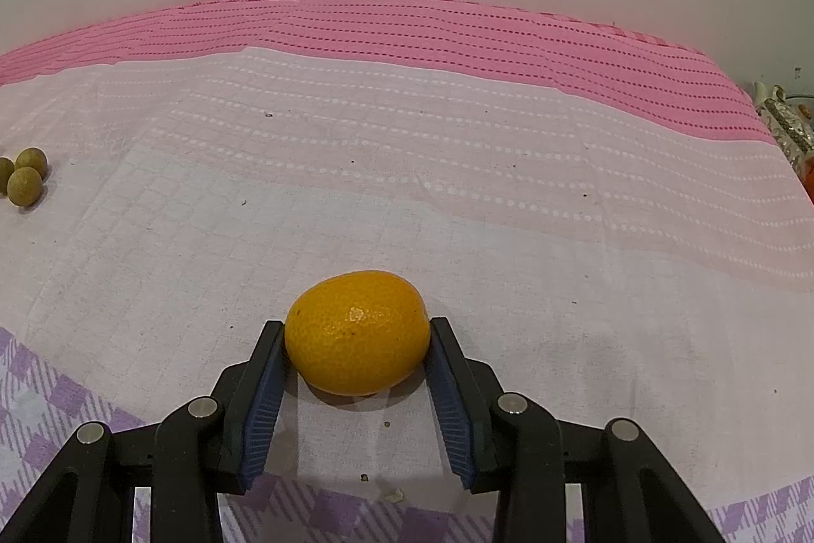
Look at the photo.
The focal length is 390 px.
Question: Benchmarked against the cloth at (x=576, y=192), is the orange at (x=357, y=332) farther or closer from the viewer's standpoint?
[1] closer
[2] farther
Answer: 1

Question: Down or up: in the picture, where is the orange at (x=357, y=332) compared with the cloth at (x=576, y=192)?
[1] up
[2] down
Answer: 2

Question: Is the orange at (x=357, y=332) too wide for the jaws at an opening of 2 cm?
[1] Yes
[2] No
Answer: 1

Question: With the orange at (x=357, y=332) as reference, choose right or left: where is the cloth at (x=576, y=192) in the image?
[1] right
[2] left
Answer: 1

